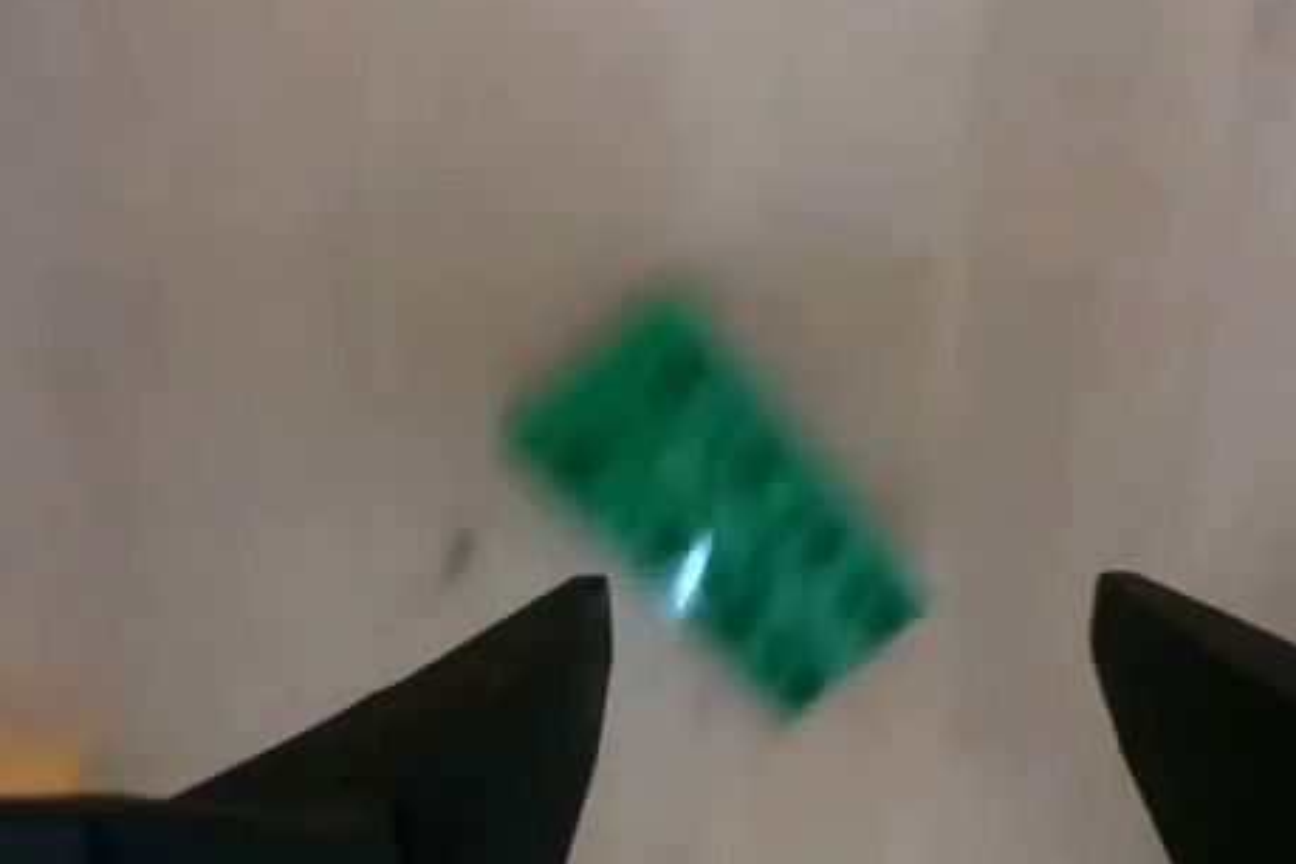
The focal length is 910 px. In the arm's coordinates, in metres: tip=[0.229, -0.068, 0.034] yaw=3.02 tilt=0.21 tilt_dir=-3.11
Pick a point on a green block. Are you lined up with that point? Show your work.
Green block: at (653, 436)
Going straight down, the gripper lands at: (805, 541)
Offset right in the picture ≈ -0.020 m
Offset up in the picture ≈ 0.017 m
Picture right, in the arm's axes = (cos(yaw), sin(yaw)) = (cos(3.02), sin(3.02)) = (-0.993, 0.121)
Picture up, in the arm's axes = (-sin(yaw), cos(yaw)) = (-0.121, -0.993)
Move = offset right × picture right + offset up × picture up = -0.020 × (-0.993, 0.121) + 0.017 × (-0.121, -0.993) = (0.018, -0.019) m
New position = tip + move = (0.229, -0.068) + (0.018, -0.019) = (0.247, -0.087) m
Length of the move = √(0.018² + (-0.019)²) = 0.026 m
Lined up (within 0.02 m)? 0.026 ≥ 0.02, so no
